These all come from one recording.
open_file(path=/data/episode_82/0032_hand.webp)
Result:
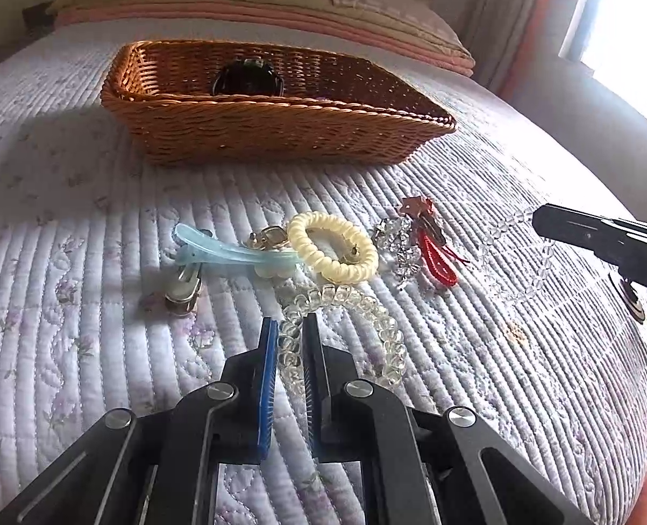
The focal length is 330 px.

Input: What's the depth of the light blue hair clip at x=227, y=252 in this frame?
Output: 0.159 metres
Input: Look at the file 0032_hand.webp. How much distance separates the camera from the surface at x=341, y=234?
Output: 0.205 metres
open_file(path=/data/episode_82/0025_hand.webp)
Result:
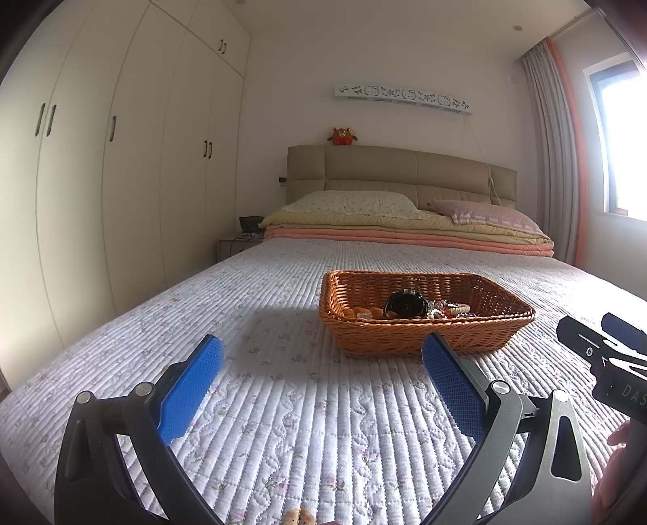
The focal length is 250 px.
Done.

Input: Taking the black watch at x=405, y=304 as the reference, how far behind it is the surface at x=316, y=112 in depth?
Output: 1.412 metres
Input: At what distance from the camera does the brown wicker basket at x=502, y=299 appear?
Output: 0.307 metres
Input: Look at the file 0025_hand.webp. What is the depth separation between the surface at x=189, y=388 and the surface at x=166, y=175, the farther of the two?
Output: 1.058 metres
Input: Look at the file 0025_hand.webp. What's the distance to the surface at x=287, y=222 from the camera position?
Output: 1.222 metres
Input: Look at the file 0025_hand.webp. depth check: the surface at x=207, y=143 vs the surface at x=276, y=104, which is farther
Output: the surface at x=276, y=104
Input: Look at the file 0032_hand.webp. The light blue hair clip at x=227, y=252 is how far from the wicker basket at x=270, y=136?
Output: 0.099 metres
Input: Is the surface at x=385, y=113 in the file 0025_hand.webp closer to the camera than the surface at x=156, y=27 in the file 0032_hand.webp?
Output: no
